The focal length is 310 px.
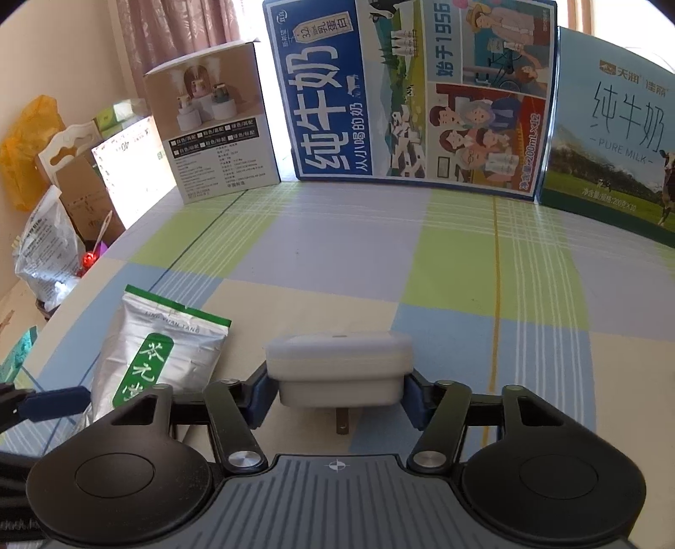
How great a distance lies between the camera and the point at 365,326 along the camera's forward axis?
206 millimetres

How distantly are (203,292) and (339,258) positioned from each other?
0.12m

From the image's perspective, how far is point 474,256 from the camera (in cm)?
24.1

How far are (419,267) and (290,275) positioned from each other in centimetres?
10.1

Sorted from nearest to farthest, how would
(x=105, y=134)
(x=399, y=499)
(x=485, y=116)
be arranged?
1. (x=399, y=499)
2. (x=485, y=116)
3. (x=105, y=134)

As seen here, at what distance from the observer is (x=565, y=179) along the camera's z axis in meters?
0.25

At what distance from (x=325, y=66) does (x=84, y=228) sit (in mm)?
1003

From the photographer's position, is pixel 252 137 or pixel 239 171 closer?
pixel 252 137

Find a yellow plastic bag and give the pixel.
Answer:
(25, 148)

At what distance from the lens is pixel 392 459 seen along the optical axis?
58 mm

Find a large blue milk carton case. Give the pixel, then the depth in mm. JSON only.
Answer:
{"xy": [414, 88], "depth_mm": 248}

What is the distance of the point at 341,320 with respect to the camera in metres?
0.21

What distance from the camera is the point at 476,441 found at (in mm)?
139

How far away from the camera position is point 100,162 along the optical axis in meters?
0.68

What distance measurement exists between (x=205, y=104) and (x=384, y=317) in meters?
0.29

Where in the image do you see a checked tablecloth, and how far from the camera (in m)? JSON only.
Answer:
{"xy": [464, 262], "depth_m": 0.237}

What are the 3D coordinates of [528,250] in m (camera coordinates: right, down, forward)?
(0.167, -0.036, 0.238)

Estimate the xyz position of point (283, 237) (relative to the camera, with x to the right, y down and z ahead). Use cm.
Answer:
(-4.8, -5.0, 28.7)

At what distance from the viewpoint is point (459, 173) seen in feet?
0.98

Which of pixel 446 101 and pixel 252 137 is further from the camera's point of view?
pixel 252 137
